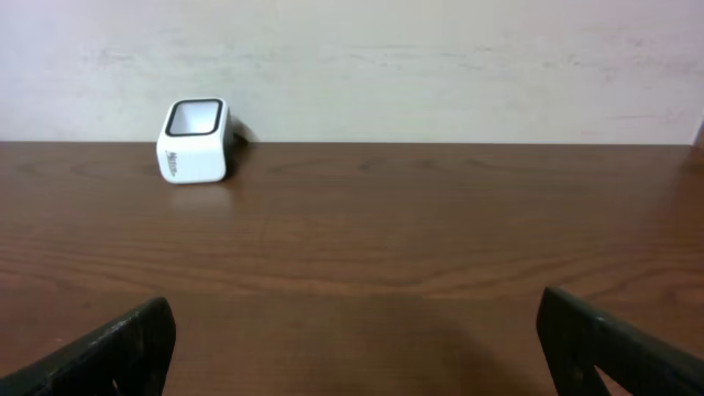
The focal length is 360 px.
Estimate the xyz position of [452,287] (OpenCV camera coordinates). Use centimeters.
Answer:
(9.5, 8.3, 32.5)

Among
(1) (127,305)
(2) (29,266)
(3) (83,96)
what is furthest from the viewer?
(3) (83,96)

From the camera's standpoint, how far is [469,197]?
1.499 feet

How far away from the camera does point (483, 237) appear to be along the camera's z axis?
1.272ft

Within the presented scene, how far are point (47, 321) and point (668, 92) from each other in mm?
828

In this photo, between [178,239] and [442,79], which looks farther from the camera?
[442,79]

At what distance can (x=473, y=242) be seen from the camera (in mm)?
379

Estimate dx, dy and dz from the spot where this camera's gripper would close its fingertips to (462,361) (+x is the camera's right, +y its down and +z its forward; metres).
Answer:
(0.084, 0.087, 0.168)

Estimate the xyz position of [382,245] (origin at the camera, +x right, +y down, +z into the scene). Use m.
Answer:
(0.035, 0.052, 0.376)

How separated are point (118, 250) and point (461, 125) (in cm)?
50.7

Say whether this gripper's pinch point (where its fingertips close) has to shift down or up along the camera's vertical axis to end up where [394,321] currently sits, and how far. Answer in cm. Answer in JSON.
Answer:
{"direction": "down", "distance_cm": 6.8}

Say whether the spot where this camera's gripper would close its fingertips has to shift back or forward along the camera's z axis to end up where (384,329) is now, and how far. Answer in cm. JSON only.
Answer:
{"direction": "forward", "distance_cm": 19.2}

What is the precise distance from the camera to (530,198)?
17.83 inches

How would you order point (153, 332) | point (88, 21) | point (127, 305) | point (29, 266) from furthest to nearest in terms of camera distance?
point (88, 21) > point (29, 266) > point (127, 305) > point (153, 332)

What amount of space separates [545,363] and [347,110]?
438 millimetres

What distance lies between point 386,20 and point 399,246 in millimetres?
333

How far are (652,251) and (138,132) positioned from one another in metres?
0.741

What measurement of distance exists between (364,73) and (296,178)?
0.197m

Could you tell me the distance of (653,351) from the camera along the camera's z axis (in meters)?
0.062

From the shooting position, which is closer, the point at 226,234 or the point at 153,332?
the point at 153,332

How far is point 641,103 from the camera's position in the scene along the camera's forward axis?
21.80 inches

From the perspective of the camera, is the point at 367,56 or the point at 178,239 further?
the point at 367,56

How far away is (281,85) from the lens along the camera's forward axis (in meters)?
0.561

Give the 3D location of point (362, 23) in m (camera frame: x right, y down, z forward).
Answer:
(0.020, -0.249, 0.512)

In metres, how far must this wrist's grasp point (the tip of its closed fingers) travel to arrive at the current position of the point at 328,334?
0.204

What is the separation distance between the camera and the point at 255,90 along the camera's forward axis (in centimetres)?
56.7

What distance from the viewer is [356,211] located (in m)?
0.432
